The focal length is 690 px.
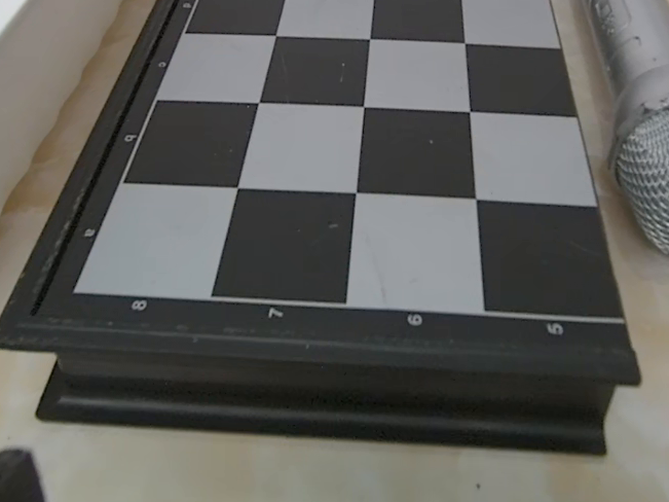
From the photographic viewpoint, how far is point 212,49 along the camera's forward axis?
0.251m

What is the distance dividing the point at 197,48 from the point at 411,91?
0.082 metres

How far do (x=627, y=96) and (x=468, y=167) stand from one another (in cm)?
7.0

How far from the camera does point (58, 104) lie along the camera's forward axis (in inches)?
10.46

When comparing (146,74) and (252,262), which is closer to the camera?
(252,262)

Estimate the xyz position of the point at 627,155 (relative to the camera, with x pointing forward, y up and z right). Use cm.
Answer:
(22.2, 3.1, 9.8)

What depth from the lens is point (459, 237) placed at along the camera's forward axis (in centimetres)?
19.5

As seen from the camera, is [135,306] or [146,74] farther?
[146,74]

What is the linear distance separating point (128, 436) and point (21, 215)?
9.4 centimetres

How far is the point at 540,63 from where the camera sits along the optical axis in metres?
0.238

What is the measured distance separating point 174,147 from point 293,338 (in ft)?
0.255

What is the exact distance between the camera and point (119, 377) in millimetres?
202

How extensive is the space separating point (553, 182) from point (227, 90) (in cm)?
11.3

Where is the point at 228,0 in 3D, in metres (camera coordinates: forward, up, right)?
(0.269, 0.095, -0.043)

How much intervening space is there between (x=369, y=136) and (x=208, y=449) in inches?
3.80

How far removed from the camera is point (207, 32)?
0.844ft

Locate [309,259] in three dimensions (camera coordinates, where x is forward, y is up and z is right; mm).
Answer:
(194, 0, -6)

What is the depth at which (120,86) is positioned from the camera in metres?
0.241

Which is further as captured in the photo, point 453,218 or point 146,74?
point 146,74

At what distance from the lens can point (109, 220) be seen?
206 millimetres

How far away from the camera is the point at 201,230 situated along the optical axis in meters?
0.202
